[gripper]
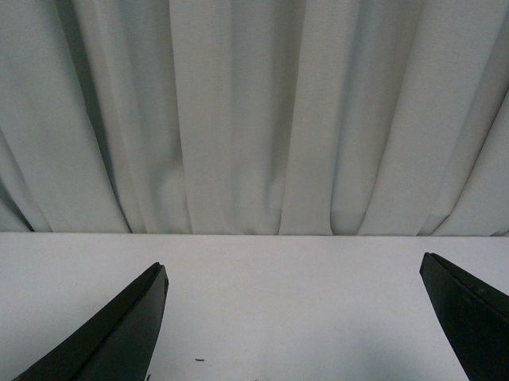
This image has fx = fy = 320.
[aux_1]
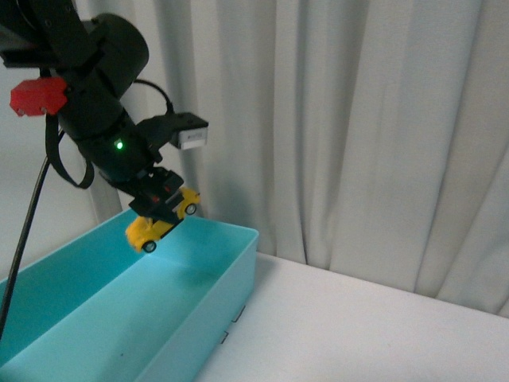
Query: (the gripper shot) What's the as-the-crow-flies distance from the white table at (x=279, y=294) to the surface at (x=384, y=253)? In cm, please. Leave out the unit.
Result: 18.6
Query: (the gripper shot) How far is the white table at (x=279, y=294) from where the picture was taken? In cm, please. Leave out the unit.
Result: 42.4
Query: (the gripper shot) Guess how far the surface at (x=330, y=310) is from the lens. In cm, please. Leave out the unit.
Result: 40.0
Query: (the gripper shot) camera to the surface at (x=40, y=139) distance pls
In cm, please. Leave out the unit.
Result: 41.1
